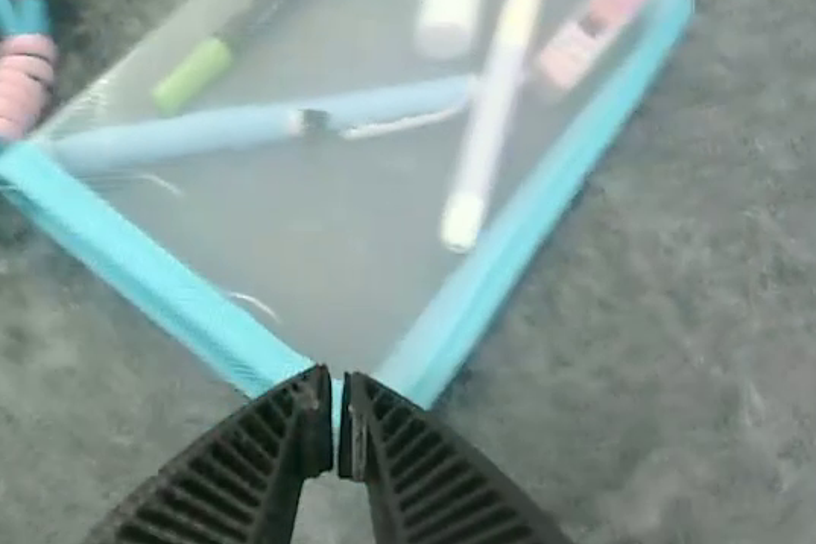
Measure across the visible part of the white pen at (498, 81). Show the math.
Real span ≈ 1.3 cm
Edge pixels: (482, 77), (519, 87)
Span in the image = sqrt((519 - 482)^2 + (87 - 77)^2) = 38 px
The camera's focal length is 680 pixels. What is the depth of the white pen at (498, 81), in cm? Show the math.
Depth = focal length * real span / span in the image = 680 * 1.3 / 38 = 23.3 cm
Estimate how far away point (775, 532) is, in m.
0.22
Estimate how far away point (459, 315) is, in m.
0.20
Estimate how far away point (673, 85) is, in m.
0.26
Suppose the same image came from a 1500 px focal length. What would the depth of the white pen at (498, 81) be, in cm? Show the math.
Depth = focal length * real span / span in the image = 1500 * 1.3 / 38 = 51.3 cm
